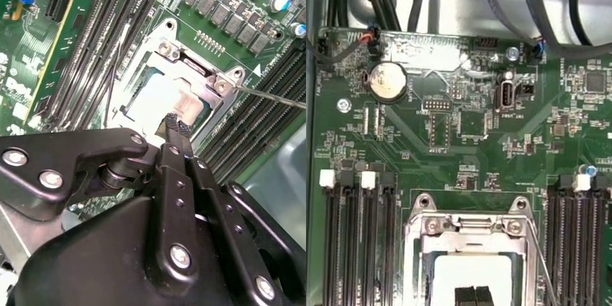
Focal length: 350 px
measured depth of the cpu at (471, 273): 18.8 cm
depth to the metal-framed socket at (471, 227): 19.1 cm
the spot at (497, 46) distance to camera: 20.2 cm
